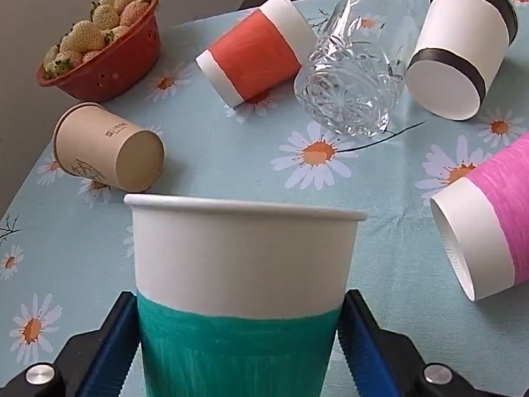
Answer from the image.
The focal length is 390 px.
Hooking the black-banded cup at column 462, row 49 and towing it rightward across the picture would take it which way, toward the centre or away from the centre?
Away from the centre

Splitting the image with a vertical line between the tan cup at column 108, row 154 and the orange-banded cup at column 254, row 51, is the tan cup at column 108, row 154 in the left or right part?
Left

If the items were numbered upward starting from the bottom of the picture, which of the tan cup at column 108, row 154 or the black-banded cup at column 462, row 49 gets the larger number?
The black-banded cup

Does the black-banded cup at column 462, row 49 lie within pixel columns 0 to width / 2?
No

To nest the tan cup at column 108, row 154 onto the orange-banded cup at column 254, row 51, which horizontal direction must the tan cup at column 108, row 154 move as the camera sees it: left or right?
Right

